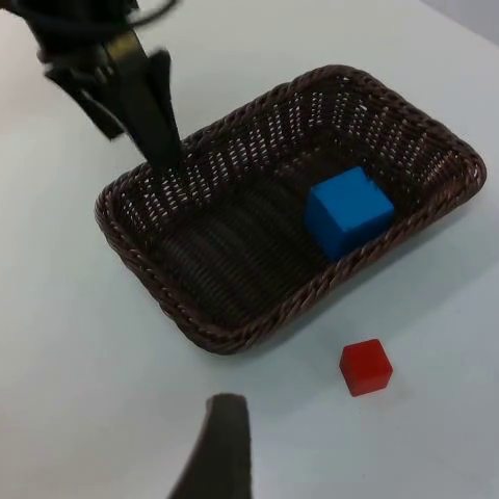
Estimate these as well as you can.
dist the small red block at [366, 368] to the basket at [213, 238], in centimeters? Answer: That's roughly 17.8cm.
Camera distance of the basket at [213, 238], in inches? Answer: It's 22.3in away.
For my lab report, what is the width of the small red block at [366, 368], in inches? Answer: Just about 1.4in.
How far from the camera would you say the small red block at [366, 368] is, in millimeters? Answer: Maybe 468mm.
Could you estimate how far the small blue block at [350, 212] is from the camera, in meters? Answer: Maybe 0.505m.
